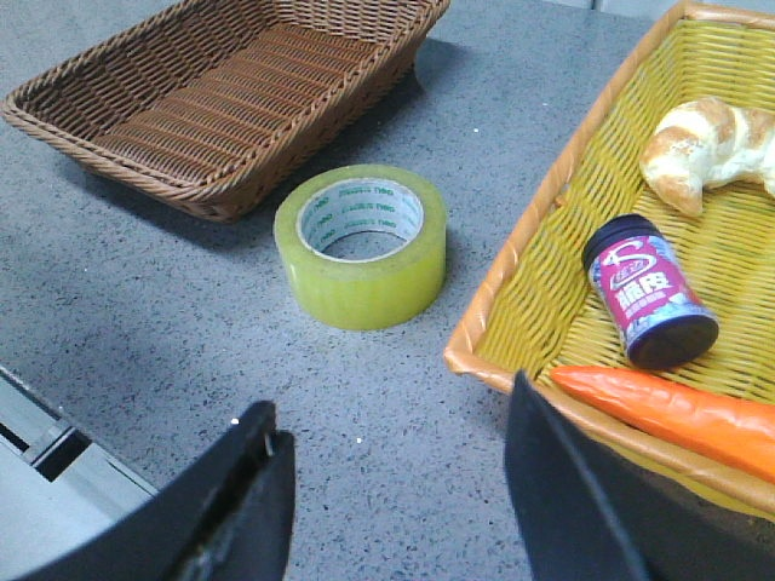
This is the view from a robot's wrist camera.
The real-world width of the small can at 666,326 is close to 43mm.
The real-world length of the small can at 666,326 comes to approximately 86mm.
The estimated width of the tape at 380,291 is 104mm.
